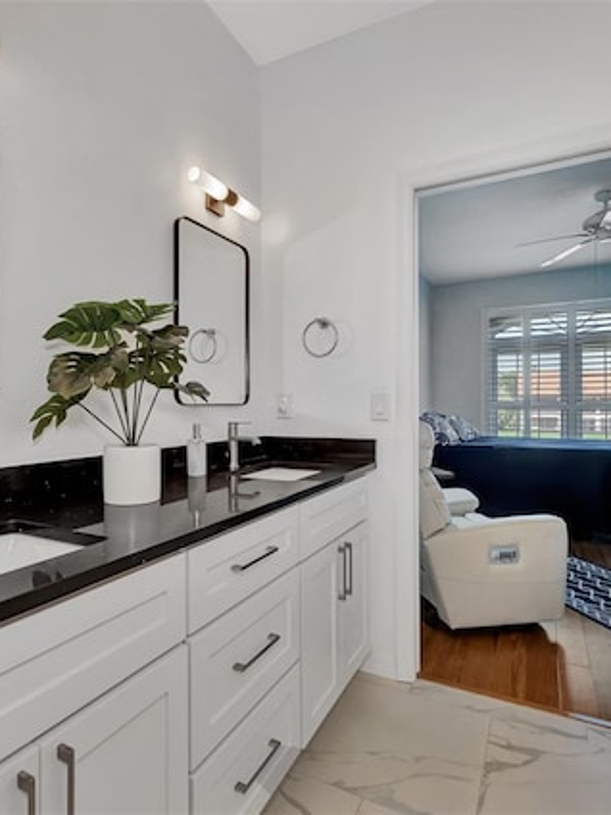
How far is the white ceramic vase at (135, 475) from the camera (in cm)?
141.2
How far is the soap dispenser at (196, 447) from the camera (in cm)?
191.1
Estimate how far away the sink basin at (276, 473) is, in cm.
209.0
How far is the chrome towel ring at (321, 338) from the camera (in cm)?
237.5
